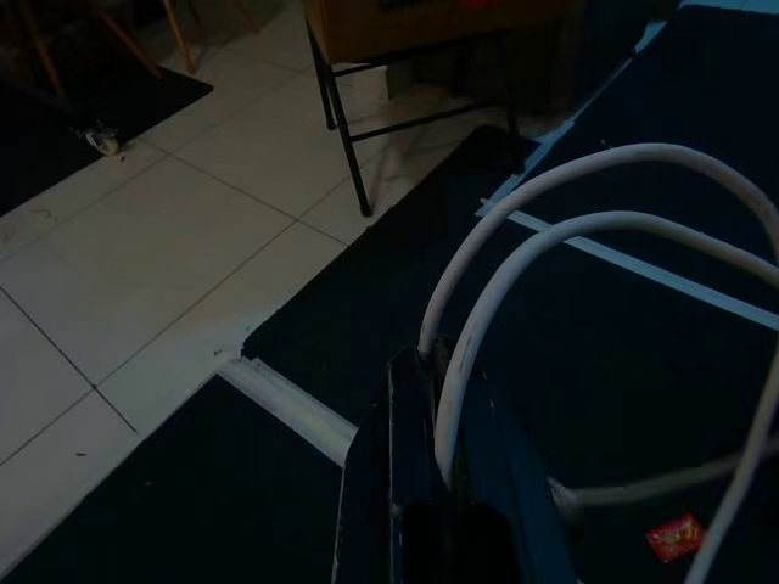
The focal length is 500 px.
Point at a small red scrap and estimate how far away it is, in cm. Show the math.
Position in the image: (670, 535)
Edge pixels: (654, 549), (700, 526)
Size in the image = sqrt((700 - 654)^2 + (549 - 526)^2) = 51 px
Real size ≈ 6.8 cm
Distance from the camera = focal length * real size / size in the image = 500 * 6.8 / 51 = 66.7 cm
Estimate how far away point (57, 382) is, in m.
0.981
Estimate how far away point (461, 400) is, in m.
0.078
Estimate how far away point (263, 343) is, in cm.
96.8
